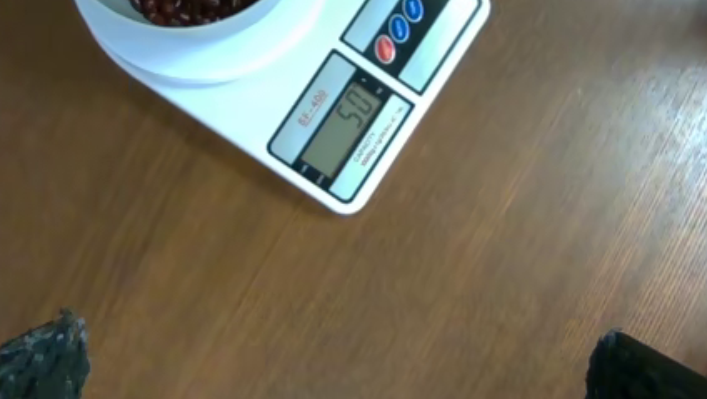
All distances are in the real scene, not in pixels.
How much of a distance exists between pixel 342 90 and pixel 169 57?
0.304 ft

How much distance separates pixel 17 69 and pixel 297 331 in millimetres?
228

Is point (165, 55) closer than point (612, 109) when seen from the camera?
Yes

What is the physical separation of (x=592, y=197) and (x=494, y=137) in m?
0.067

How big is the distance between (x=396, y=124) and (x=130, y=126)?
0.511 ft

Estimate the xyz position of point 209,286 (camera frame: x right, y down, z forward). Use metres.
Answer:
(-0.082, 0.049, 0.311)

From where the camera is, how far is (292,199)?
0.314 m

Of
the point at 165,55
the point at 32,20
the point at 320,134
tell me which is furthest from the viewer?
the point at 32,20

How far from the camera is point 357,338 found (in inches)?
12.24

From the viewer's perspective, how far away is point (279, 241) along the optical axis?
1.026 feet

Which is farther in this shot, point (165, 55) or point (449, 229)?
point (449, 229)

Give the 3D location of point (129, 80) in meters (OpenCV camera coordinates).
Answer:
(-0.134, -0.071, 0.317)

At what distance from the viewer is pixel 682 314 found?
1.031ft

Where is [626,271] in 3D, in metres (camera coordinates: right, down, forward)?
(0.157, 0.041, 0.315)

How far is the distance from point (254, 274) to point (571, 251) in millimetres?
182

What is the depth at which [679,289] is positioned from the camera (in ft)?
1.033

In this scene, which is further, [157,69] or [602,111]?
[602,111]

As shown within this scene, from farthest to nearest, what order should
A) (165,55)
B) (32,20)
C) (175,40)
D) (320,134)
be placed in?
(32,20) → (320,134) → (165,55) → (175,40)

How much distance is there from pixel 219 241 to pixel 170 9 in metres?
0.129

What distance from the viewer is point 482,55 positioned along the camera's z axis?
32.0 centimetres

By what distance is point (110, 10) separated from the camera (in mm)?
231

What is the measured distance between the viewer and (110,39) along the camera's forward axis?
260 mm

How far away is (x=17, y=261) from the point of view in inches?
12.22
